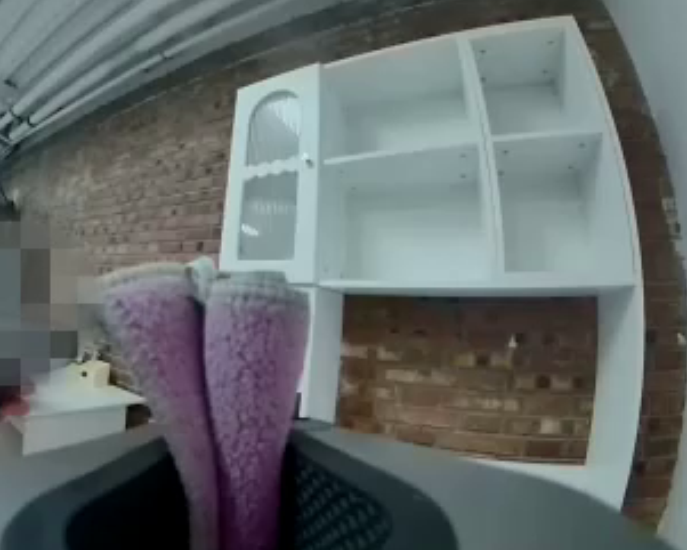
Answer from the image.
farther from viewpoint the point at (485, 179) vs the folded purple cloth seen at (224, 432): point at (485, 179)
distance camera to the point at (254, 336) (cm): 8.4
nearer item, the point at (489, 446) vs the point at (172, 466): point at (172, 466)
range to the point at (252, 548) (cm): 8.3
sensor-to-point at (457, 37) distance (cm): 83.6
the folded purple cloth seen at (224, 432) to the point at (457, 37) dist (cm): 106.9
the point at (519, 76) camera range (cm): 94.9
